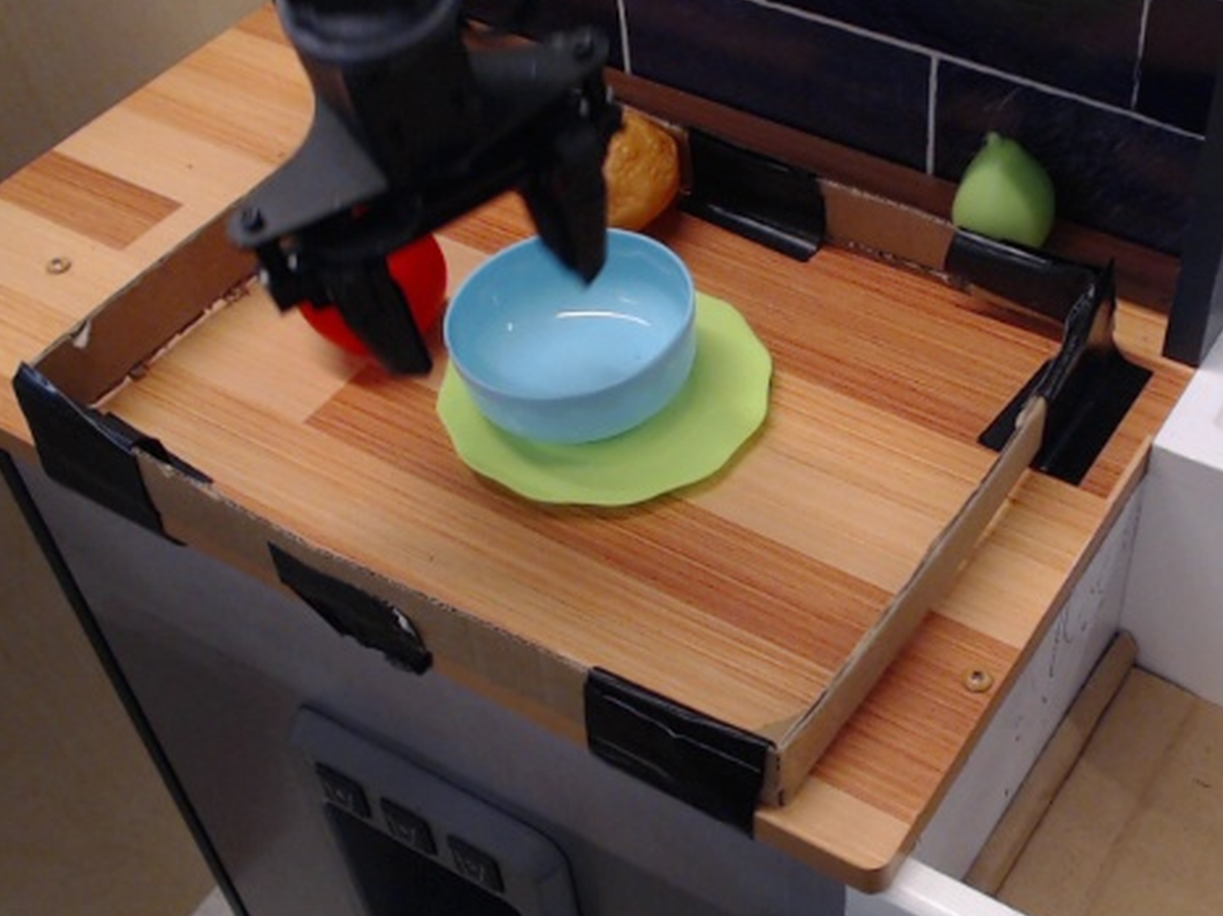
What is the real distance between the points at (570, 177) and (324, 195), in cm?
6.2
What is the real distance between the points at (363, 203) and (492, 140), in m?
0.034
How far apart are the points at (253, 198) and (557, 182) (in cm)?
7.3
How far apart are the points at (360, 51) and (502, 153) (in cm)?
7.0
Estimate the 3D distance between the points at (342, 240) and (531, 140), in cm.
5.4
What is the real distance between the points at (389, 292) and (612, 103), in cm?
7.5
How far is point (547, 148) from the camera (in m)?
0.404
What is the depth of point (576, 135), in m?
0.401
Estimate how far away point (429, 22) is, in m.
0.339
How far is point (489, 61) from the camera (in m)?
0.396
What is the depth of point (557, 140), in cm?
40.0
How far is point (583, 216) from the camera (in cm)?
41.7
